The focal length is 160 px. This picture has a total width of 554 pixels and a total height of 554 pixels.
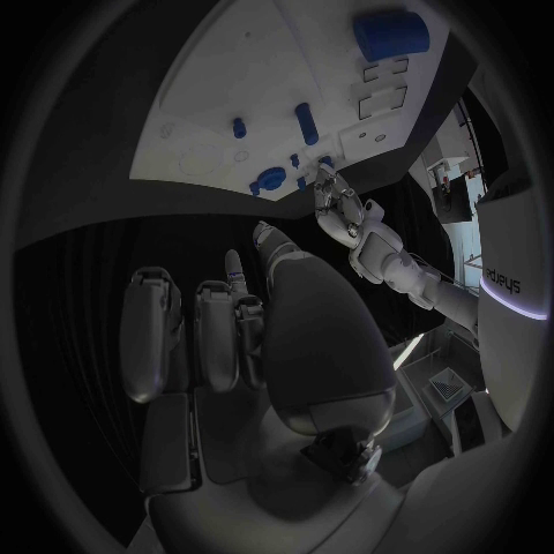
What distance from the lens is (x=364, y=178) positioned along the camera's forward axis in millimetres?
447

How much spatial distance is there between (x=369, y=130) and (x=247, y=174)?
23.2 centimetres

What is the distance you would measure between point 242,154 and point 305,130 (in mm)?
110

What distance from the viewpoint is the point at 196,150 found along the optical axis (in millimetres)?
160

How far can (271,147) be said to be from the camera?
0.20 m

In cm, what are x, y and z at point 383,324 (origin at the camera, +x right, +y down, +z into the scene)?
(87.2, 31.1, 102.0)

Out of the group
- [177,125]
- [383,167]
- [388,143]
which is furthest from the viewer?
[383,167]

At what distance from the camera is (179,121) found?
11.0cm

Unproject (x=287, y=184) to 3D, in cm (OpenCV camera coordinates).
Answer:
(3.6, -18.7, 36.7)

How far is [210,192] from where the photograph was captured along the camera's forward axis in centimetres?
28.3

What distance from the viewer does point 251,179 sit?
0.946 ft

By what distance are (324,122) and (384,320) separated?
49.28 inches

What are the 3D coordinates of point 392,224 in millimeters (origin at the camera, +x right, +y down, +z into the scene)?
(971, -336, 1012)

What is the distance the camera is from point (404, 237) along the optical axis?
1013 millimetres

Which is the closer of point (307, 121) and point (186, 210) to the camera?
point (307, 121)

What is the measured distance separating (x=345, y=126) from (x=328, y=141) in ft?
0.12

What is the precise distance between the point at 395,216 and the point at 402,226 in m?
0.10

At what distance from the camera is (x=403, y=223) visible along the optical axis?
101.1cm

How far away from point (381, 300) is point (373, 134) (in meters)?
1.11

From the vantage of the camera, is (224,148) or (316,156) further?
(316,156)

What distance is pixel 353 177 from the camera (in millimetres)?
422

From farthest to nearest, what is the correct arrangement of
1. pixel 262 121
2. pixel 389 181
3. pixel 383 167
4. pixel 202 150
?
1. pixel 389 181
2. pixel 383 167
3. pixel 202 150
4. pixel 262 121

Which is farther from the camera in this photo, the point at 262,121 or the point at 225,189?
the point at 225,189
